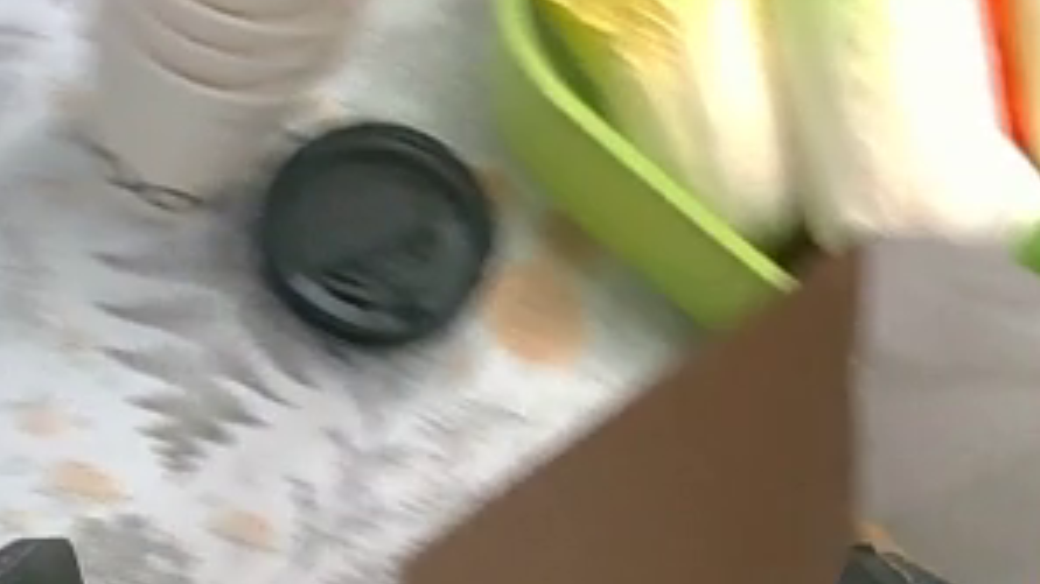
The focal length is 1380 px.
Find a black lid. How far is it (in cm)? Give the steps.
Location: (376, 225)
Edges: (270, 182), (473, 283)
Size in pixels = √((473 - 270)² + (283 - 182)²) = 227 px
Physical size ≈ 8.6 cm
Distance = focal length × physical size / size in pixels = 1380 × 8.6 / 227 = 52.3 cm
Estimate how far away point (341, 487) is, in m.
0.504
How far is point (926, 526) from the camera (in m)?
0.254
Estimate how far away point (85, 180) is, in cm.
50.8
